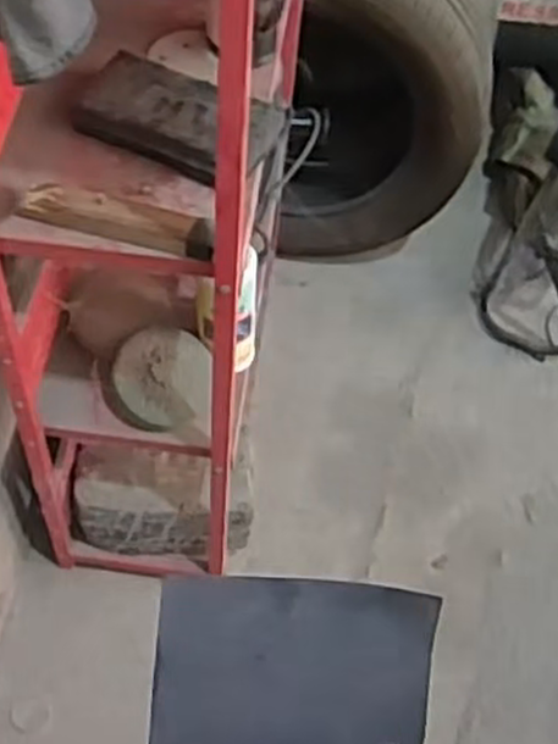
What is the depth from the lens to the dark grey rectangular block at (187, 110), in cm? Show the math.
Edge pixels: (83, 90), (268, 156)
Real size across the line of sight ≈ 22.5 cm
Size in pixels = √((268 - 83)² + (156 - 90)²) = 196 px
Focal length ≈ 950 px
Distance = focal length × real size / size in pixels = 950 × 22.5 / 196 = 109.1 cm
